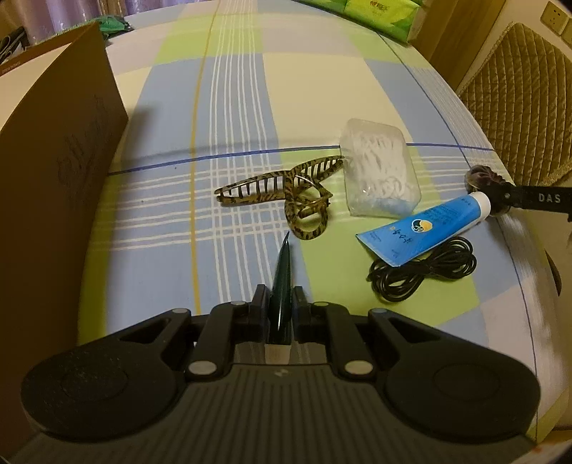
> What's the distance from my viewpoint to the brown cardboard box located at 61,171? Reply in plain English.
Approximately 0.13 meters.
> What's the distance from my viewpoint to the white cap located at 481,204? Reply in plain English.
Approximately 0.19 meters.
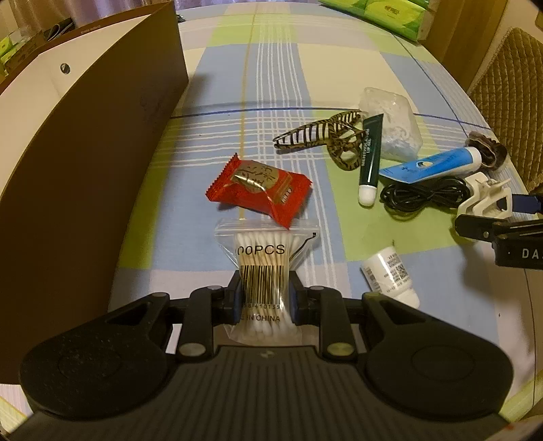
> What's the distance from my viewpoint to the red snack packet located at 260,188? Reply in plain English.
Approximately 0.17 meters.
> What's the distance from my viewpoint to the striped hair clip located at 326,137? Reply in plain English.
Approximately 0.22 meters.
